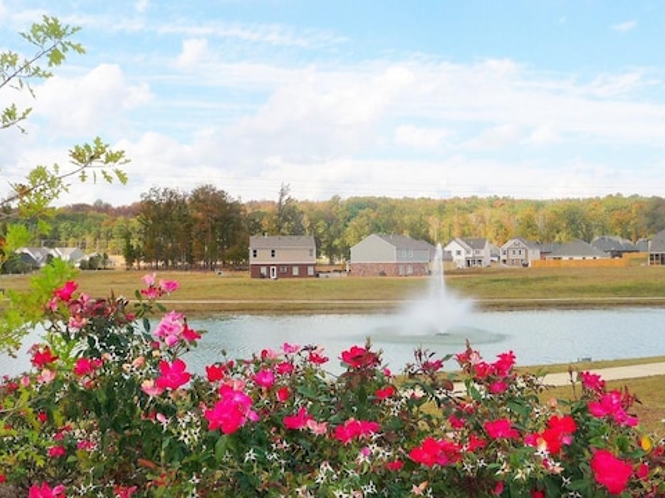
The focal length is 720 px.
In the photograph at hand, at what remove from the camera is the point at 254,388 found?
10.5 feet

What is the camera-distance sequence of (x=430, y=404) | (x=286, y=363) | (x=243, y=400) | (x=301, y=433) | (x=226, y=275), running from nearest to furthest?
(x=243, y=400), (x=301, y=433), (x=286, y=363), (x=430, y=404), (x=226, y=275)

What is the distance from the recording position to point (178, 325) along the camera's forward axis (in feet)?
9.79

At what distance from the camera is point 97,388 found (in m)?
2.95

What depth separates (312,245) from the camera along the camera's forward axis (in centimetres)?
3956

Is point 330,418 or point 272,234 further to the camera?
point 272,234

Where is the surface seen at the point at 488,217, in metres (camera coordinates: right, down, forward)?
(11.92, -2.38, 54.84)

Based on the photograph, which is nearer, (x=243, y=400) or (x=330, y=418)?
(x=243, y=400)

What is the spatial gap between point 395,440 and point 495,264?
49852mm

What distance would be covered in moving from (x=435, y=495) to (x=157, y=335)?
134cm

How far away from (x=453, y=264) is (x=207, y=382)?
163ft

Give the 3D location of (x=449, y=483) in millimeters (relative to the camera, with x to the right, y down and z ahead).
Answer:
(428, 859, 2621)

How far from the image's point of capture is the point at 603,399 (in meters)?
2.79

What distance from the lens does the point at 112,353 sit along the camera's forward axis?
3.12 metres

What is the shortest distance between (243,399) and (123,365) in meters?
0.73

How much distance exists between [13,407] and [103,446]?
0.48m

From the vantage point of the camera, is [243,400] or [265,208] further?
[265,208]

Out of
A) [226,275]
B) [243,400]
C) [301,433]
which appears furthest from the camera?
[226,275]

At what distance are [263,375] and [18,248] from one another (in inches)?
42.5

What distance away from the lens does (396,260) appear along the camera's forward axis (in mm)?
43344

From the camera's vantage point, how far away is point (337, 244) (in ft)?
146

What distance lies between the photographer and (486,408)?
2.92m

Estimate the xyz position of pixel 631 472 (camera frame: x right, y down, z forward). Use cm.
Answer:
(95, 71, 229)
